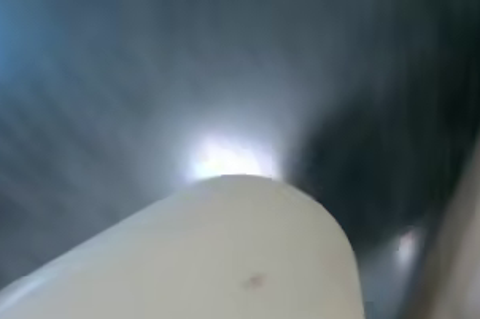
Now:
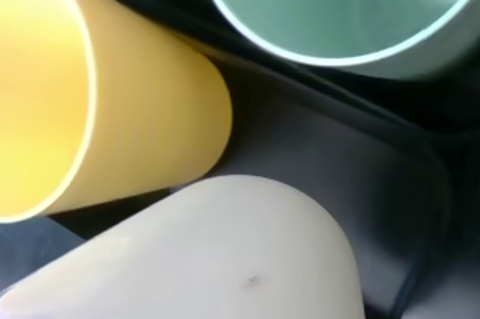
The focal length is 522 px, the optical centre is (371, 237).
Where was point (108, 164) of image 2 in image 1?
out of view
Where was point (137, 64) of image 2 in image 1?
out of view
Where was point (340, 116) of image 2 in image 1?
out of view
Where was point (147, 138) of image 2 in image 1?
out of view
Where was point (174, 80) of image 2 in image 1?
out of view
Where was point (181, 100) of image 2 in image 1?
out of view
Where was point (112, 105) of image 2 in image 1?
out of view
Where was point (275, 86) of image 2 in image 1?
out of view
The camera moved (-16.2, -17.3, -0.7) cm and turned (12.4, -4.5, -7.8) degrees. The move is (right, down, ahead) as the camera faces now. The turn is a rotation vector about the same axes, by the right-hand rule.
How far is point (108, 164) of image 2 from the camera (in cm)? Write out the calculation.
Match in image 1: out of view, so can't triangulate
Depth ≈ 14.3 cm
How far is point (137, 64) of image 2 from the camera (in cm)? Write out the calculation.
Match in image 1: out of view, so can't triangulate
Depth ≈ 14.2 cm
